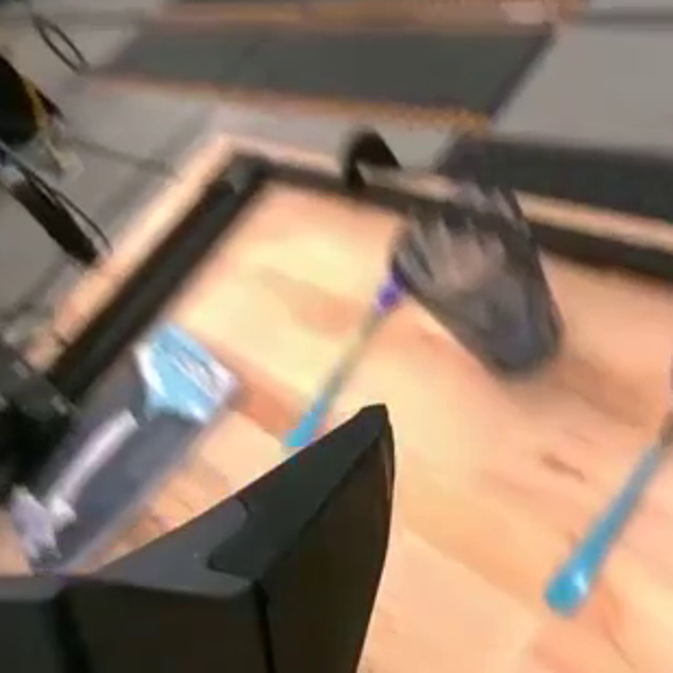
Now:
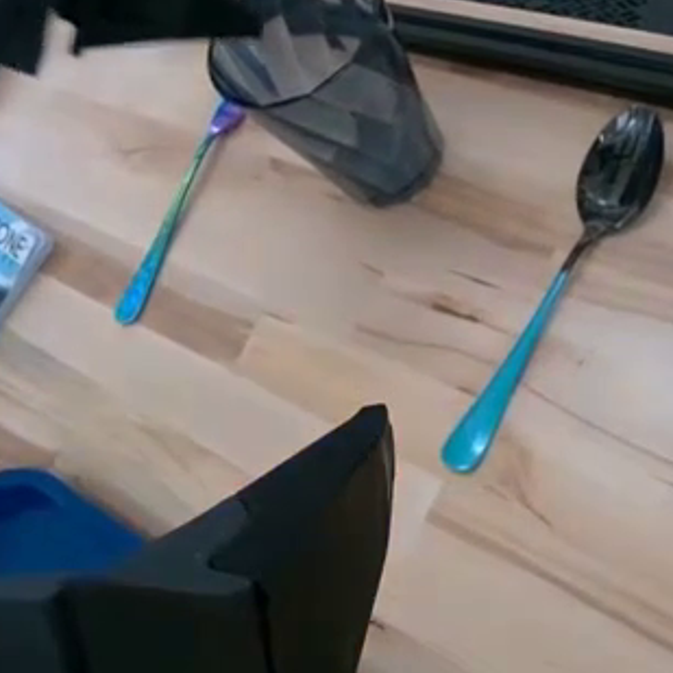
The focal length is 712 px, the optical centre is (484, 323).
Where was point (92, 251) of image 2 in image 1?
[272, 395]
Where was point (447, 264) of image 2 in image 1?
[560, 428]
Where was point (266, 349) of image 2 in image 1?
[403, 488]
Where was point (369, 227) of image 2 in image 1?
[496, 392]
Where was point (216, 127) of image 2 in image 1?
[382, 305]
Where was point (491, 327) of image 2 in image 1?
[594, 485]
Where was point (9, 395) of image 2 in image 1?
[192, 508]
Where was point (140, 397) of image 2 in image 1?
hidden
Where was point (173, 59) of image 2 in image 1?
[352, 248]
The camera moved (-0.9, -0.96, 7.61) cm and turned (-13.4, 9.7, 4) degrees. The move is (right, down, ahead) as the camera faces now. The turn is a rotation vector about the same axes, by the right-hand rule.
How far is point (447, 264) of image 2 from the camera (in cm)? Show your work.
Same point in image 1: (560, 428)
Lens distortion: small
Corrected for the turn = (560, 428) rotated by (13.4, -9.7, -4) degrees = (440, 259)
Parallax in x = 440 - 447 = -7 px, too small to triangulate
Estimated depth ≈ 39.3 cm
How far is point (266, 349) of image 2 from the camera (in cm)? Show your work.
Same point in image 1: (403, 488)
Lens distortion: small
Corrected for the turn = (403, 488) rotated by (13.4, -9.7, -4) degrees = (287, 330)
Parallax in x = 287 - 266 = 21 px
Pixels from centre = 287 - 484 = -197 px
Depth = (focal length · move right - pixels from centre · move ahead) / parallax = (712 · (-0.9) - (-197) · 7.61) / 21 = (-640.8 - (-1499.17)) / 21 = 858.37 / 21 = 40.9 cm
